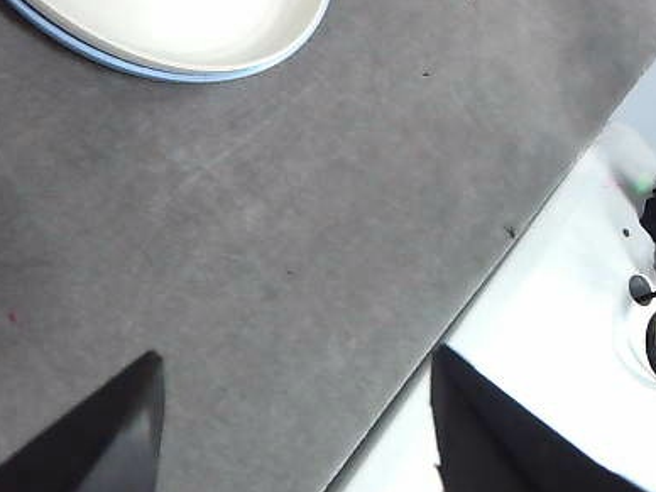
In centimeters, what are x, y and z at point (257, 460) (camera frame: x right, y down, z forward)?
(-3.1, 9.3, 34.1)

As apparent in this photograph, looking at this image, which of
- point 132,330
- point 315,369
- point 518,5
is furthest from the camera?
point 518,5

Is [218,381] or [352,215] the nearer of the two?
[218,381]

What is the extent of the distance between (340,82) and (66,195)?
169 millimetres

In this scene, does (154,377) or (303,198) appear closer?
(154,377)

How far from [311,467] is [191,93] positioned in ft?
0.61

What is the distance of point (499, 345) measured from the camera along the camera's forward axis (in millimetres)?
431

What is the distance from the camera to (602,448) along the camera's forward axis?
44.8cm

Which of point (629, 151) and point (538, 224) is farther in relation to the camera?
point (629, 151)

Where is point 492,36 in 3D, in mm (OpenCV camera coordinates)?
(108, -137, 498)

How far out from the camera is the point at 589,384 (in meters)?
0.46

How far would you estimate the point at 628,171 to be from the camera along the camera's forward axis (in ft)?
1.74

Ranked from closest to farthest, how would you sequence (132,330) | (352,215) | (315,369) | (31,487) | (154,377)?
(31,487) < (154,377) < (132,330) < (315,369) < (352,215)

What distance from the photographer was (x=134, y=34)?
35.6 centimetres

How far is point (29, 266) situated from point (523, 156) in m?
0.30

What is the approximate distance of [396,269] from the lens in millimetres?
407

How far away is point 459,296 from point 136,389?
1.090 feet

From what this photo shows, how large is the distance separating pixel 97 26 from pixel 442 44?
0.22 m

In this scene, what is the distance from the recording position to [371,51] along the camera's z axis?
1.449 feet

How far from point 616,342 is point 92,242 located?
0.32m

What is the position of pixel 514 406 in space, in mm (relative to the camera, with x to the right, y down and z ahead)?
(24, 21, 102)

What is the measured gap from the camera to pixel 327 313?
0.38 meters

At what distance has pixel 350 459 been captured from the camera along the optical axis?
0.36m
